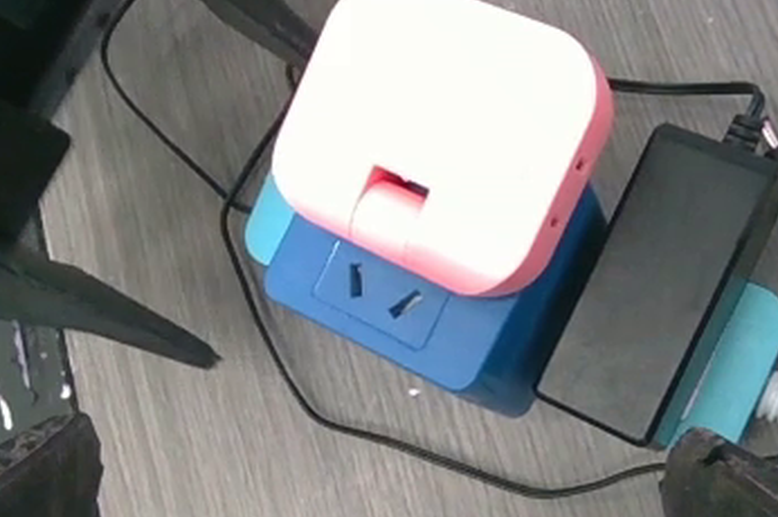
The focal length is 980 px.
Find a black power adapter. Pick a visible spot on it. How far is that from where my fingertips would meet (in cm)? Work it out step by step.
Where the fingertips would meet: pixel (375, 449), depth: about 14.9 cm
Black power adapter: pixel (695, 216), depth: about 21.6 cm
Ahead = object depth - fingertip depth = 21.6 - 14.9 = 6.7 cm
Right of the fingertips: about 7.0 cm
Down from the fingertips: about -4.3 cm
Straight-line distance = sqrt(ahead^2 + right^2 + down^2) = sqrt(6.7^2 + 7.0^2 + (-4.3)^2) = 10.6 cm
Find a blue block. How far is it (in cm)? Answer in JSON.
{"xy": [468, 342], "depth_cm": 21.1}
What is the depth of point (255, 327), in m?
0.338
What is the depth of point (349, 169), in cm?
20.8
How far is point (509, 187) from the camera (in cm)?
19.3
